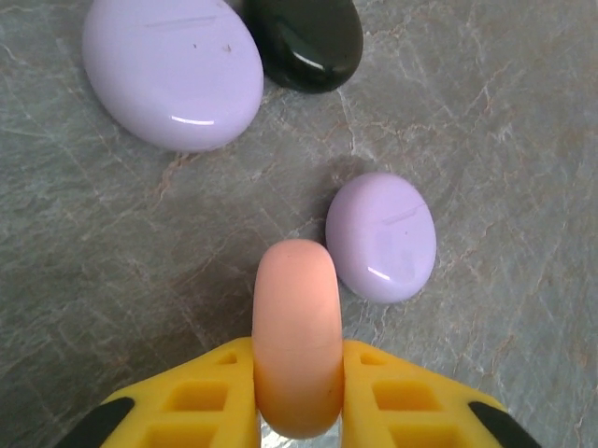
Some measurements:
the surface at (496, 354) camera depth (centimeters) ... 19.1
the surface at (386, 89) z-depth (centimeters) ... 17.6
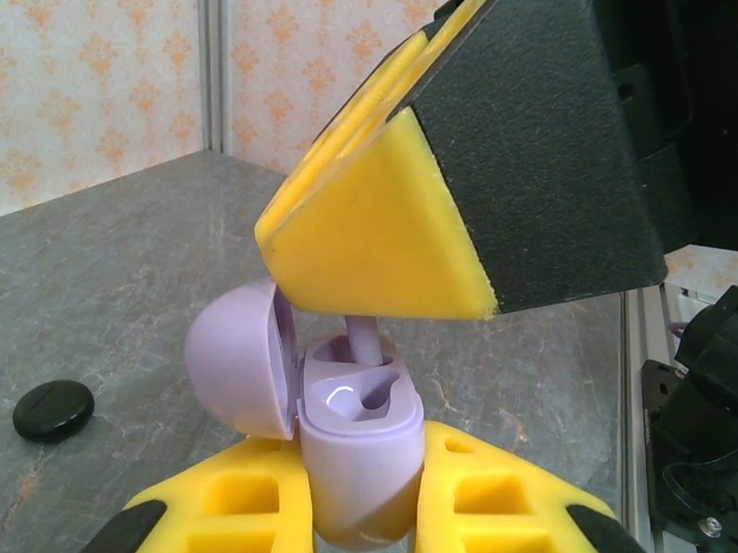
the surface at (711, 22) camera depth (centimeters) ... 7.6
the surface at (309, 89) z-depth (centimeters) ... 76.1
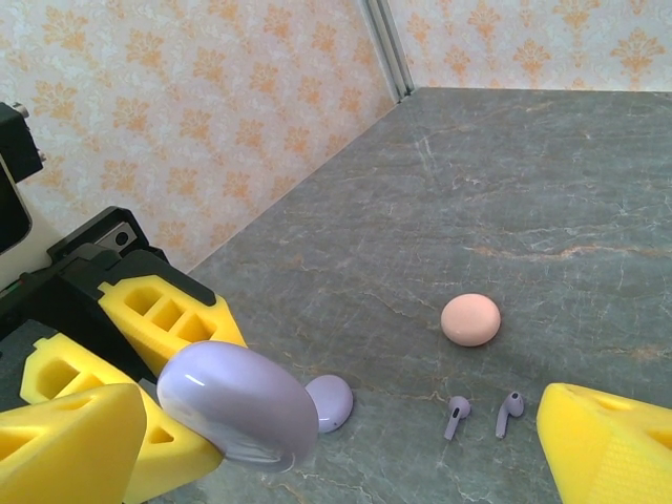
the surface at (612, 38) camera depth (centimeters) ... 51.4
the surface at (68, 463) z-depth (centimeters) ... 6.9
